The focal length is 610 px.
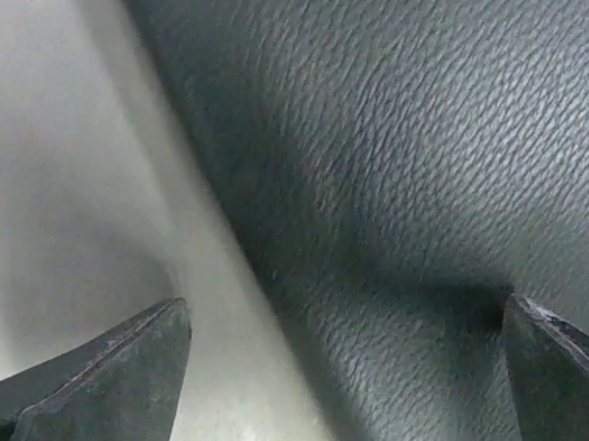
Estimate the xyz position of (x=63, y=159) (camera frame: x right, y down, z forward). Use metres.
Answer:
(-0.049, -0.013, 0.134)

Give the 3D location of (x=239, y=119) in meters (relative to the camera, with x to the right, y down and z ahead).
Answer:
(-0.012, -0.023, 0.138)

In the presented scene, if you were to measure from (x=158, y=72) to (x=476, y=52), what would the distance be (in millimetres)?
74

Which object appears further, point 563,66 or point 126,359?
point 563,66

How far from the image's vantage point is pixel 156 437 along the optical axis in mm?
129

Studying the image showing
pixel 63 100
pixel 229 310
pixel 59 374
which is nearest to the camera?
pixel 59 374

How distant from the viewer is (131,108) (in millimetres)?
139

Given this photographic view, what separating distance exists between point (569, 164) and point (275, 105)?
7.8cm

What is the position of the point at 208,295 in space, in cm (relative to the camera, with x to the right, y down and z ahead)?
(-2.2, 1.9, 15.6)

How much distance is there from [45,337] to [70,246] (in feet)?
0.070

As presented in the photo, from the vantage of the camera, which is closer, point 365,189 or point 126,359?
point 126,359

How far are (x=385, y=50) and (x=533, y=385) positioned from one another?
7.9 centimetres

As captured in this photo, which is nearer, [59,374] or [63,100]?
[59,374]

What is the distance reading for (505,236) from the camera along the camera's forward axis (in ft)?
0.498

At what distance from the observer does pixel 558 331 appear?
4.48 inches

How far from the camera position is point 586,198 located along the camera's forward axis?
0.512ft

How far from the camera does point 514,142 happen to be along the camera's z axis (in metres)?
0.148

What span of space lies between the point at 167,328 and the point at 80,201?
34mm

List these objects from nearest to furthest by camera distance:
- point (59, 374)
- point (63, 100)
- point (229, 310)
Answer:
point (59, 374) < point (63, 100) < point (229, 310)

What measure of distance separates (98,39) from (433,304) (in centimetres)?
9.9

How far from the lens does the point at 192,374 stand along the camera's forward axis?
0.519 feet

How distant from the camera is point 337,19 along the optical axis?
0.135m

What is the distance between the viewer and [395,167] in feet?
0.468
